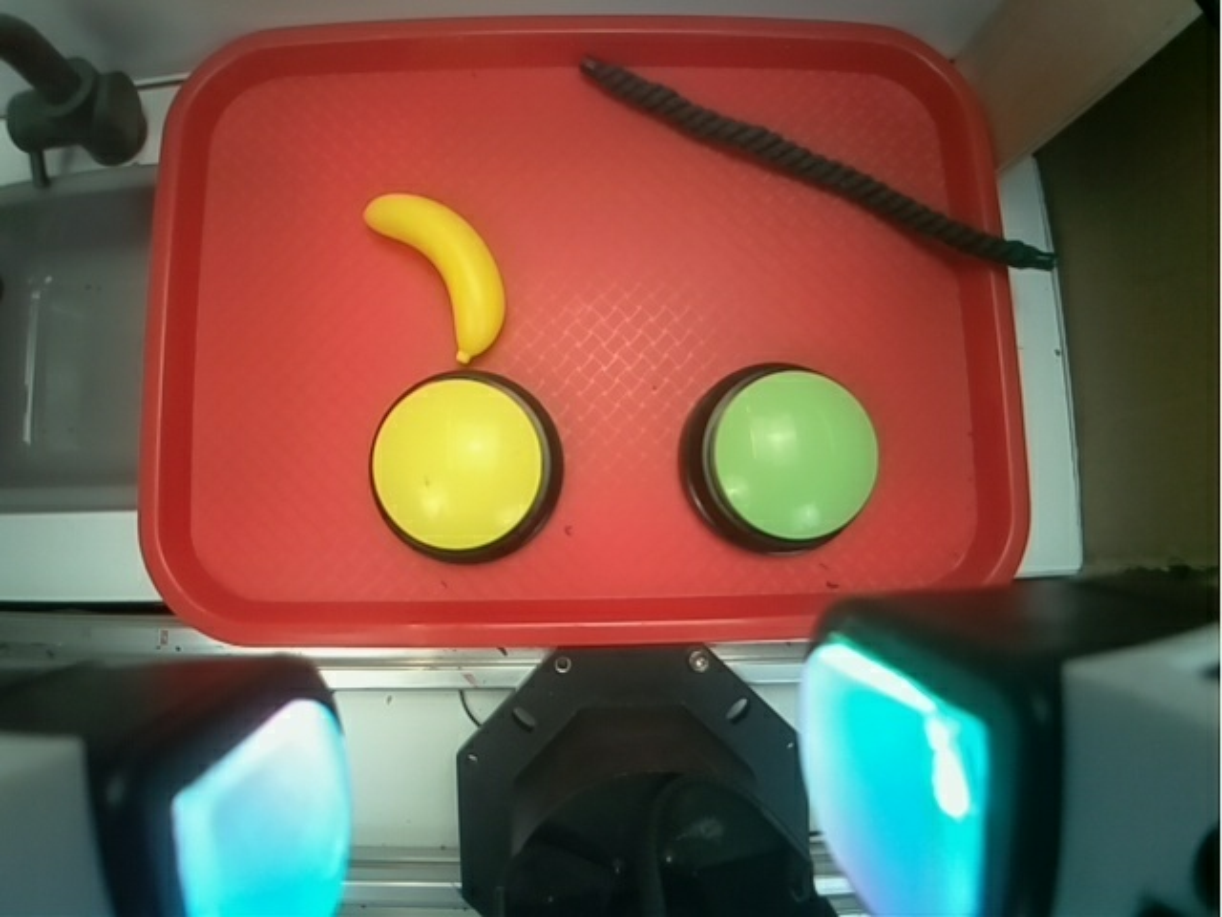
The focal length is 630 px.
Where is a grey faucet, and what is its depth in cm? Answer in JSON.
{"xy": [67, 106], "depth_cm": 29.0}
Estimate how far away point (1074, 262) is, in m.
0.31
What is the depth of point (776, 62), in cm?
32.5
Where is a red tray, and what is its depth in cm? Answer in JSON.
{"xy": [270, 497], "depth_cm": 31.2}
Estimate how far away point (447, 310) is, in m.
0.32
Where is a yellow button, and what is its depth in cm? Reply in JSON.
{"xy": [461, 465], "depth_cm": 27.9}
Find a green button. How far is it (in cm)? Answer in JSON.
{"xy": [787, 457], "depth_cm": 28.1}
